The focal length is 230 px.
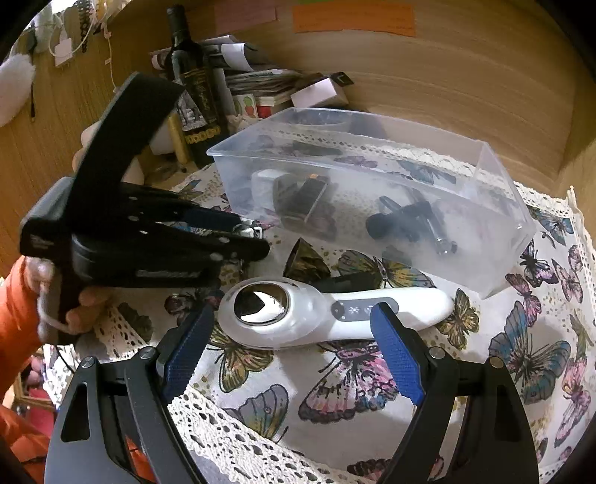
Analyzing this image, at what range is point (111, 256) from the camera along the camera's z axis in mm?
79

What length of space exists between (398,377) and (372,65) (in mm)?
408

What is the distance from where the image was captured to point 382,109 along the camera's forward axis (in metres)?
0.319

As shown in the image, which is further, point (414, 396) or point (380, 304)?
point (380, 304)

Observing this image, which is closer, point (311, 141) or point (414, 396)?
point (414, 396)

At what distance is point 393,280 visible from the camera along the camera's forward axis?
156 millimetres

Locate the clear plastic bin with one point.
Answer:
(499, 238)

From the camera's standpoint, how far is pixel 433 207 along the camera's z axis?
0.386ft

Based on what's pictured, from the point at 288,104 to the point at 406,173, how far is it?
211 mm

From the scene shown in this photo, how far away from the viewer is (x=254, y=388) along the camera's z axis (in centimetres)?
11.5

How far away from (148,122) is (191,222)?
4.60 inches

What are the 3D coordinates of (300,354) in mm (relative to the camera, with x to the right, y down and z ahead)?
(5, 66, 130)

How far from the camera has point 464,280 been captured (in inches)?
5.48

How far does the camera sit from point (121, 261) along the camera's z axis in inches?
3.26

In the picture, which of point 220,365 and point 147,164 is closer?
point 220,365

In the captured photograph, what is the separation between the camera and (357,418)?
97 mm

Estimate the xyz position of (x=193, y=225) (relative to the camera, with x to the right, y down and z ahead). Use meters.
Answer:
(-0.085, -0.018, 0.186)

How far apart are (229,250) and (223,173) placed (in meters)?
0.080

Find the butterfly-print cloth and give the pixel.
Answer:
(521, 357)
